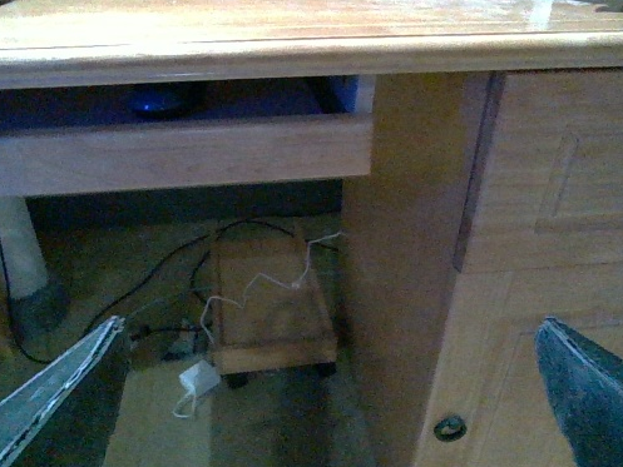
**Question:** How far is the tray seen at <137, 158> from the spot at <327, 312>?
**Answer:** Approx. 0.754 m.

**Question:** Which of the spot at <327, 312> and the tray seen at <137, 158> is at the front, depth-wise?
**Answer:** The tray seen at <137, 158>.

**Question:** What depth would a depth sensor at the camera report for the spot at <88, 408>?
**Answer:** Approx. 0.082 m.

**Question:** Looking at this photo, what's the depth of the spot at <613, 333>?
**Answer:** Approx. 0.563 m.

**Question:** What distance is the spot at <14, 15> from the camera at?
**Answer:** Approx. 0.454 m.

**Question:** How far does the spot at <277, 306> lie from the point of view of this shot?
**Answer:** Approx. 1.088 m.

